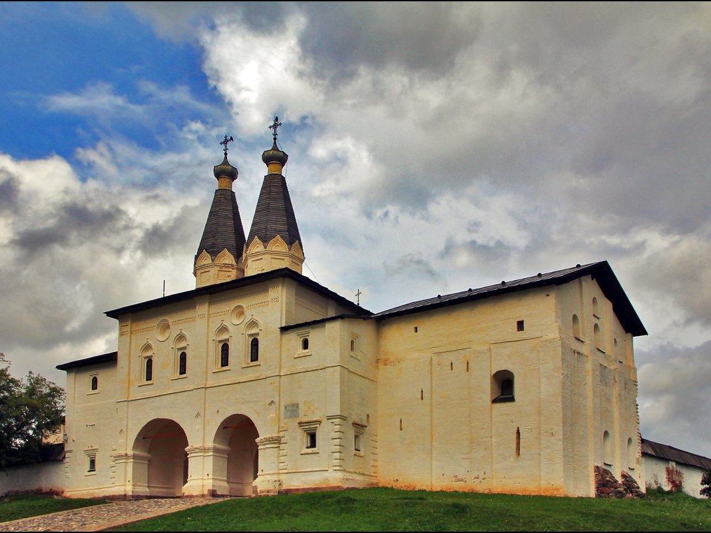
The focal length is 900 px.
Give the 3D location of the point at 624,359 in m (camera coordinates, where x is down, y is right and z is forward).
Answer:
(3.93, 11.32, 38.12)

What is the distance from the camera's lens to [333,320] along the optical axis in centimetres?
3434

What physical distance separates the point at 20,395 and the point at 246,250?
11.9 meters

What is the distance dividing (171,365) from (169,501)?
21.1ft

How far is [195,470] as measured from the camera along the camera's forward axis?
35.8 m

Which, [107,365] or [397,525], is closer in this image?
[397,525]

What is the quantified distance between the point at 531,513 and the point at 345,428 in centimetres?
949

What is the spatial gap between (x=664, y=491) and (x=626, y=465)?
12.0 feet

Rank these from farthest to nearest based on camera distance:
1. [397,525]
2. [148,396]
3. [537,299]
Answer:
[148,396]
[537,299]
[397,525]

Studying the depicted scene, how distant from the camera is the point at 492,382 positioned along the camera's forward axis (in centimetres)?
3301

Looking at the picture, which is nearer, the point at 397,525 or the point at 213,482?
the point at 397,525

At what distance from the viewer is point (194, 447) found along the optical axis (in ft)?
118

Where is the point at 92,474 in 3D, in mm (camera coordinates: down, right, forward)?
(9032, -11419, 39287)

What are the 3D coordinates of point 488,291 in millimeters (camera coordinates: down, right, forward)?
(920, 4982, 33761)

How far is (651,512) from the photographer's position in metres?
26.8

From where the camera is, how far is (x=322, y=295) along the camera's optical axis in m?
37.8

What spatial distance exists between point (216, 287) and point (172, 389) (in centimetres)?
474

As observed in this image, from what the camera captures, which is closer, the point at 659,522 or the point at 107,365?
the point at 659,522

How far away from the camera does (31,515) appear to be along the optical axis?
32.7 m

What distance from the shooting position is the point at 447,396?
33.9m

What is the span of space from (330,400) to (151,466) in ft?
33.2

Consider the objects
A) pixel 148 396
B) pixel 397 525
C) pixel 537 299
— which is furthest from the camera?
pixel 148 396

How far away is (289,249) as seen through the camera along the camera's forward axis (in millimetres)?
39994
